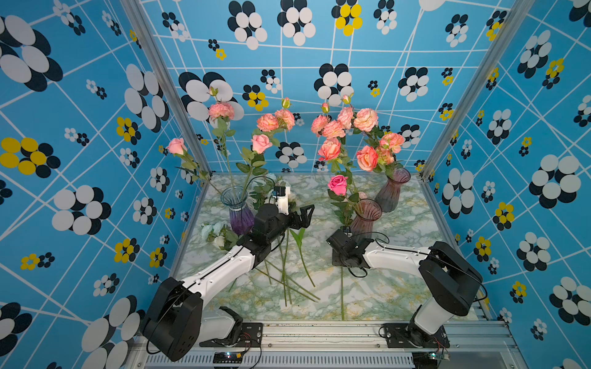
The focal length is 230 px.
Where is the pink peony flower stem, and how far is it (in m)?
(346, 117), 0.747 m
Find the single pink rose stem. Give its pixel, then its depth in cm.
(367, 156), 68.7 cm
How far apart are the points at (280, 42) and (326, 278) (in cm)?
88.1
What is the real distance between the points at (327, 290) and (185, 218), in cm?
71.3
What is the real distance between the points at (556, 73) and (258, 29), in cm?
88.4
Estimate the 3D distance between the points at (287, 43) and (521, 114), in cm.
79.8
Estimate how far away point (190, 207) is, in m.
1.11
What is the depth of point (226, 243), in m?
0.93
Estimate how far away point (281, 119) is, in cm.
74.3
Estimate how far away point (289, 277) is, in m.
0.87
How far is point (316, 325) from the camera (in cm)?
78.6
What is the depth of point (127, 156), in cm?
71.0
